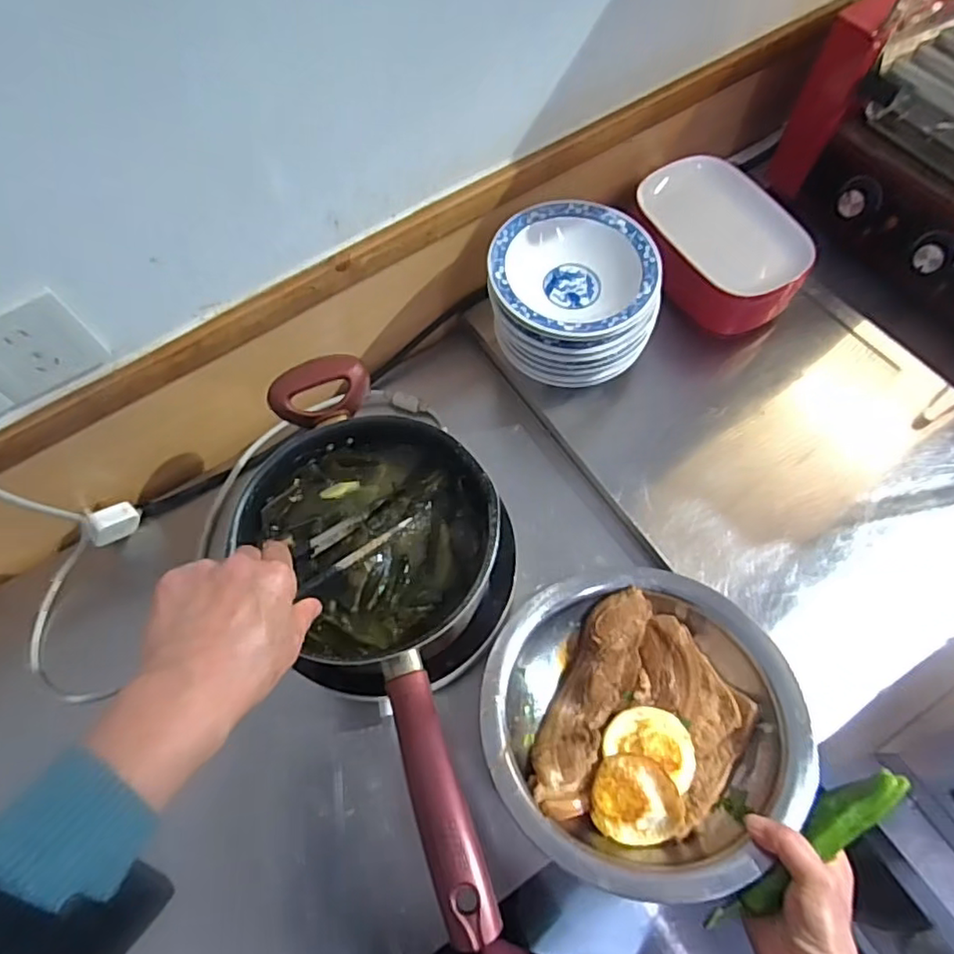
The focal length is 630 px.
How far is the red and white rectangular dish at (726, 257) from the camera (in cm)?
72.2
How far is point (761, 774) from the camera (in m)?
0.500
